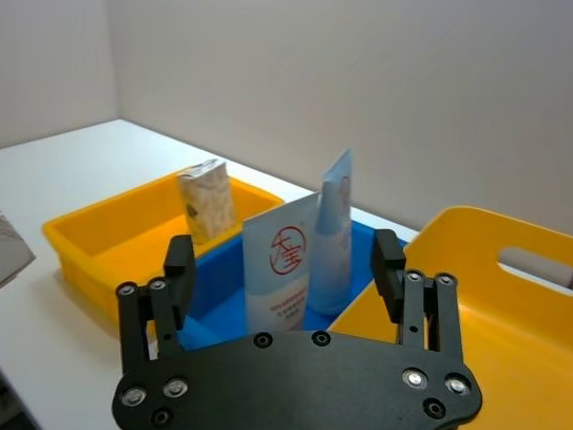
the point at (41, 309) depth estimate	44 centimeters
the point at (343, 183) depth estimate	37 centimeters
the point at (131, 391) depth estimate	11 centimeters
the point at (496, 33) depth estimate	41 centimeters
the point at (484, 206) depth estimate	49 centimeters
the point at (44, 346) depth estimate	40 centimeters
